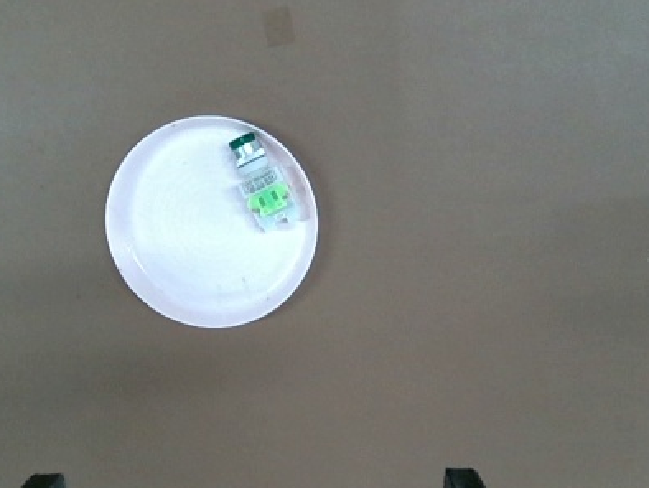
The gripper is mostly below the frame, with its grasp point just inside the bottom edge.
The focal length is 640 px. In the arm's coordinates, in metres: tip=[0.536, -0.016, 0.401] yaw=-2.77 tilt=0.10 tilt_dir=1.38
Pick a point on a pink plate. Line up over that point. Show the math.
Pink plate: pixel (162, 236)
Going straight down, the gripper lands at: (313, 234)
Offset right in the picture ≈ -0.135 m
Offset up in the picture ≈ -0.001 m
Picture right, in the arm's axes = (cos(yaw), sin(yaw)) = (cos(-2.77), sin(-2.77)) = (-0.932, -0.363)
Picture up, in the arm's axes = (-sin(yaw), cos(yaw)) = (0.363, -0.932)
Move = offset right * picture right + offset up * picture up = -0.135 * (-0.932, -0.363) + (-0.001) * (0.363, -0.932) = (0.125, 0.050) m
New position = tip + move = (0.536, -0.016) + (0.125, 0.050) = (0.661, 0.034) m
Distance to move = sqrt(0.125^2 + 0.050^2) = 0.135 m
Lined up to begin with (within 0.02 m)? 0.135 >= 0.02, so no
